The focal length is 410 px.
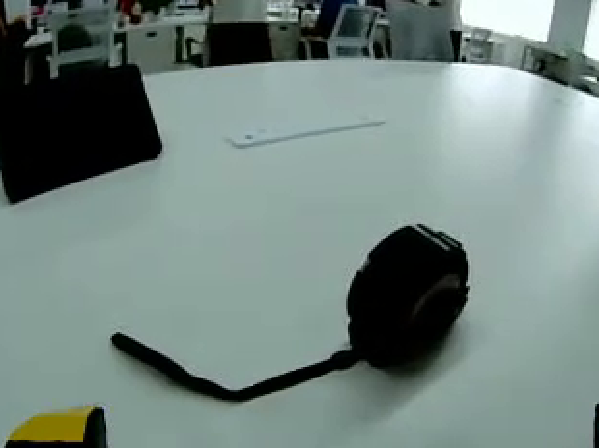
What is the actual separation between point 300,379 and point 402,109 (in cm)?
65.2

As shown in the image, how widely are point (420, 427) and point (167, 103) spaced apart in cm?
71.0

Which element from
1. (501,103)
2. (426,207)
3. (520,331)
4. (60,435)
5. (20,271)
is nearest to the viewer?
(60,435)

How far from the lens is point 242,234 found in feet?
1.283

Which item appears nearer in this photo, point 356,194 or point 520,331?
point 520,331

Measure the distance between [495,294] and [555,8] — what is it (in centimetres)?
597.8

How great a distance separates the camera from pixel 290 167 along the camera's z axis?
52.2 centimetres

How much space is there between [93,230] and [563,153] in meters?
0.761

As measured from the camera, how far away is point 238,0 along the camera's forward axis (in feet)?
8.628

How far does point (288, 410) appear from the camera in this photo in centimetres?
23.6

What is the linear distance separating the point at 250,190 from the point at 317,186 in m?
0.079

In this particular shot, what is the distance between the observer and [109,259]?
0.349 meters

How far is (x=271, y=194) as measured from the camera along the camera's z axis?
18.06 inches

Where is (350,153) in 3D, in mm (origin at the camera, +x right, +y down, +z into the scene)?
(71, -99, 566)

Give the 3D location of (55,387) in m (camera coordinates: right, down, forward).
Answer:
(-0.174, 0.112, 0.232)

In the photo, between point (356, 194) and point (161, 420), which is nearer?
point (161, 420)

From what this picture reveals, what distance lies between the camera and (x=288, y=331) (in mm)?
292

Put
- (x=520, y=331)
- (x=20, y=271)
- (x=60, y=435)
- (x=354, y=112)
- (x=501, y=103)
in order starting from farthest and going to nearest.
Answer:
(x=501, y=103) → (x=354, y=112) → (x=20, y=271) → (x=520, y=331) → (x=60, y=435)

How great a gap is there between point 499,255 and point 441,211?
0.093 meters

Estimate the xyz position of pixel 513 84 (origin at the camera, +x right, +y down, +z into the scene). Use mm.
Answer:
(708, -477, 1187)

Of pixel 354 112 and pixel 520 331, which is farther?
pixel 354 112

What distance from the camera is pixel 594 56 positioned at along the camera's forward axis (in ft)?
13.216

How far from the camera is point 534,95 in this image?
41.84 inches
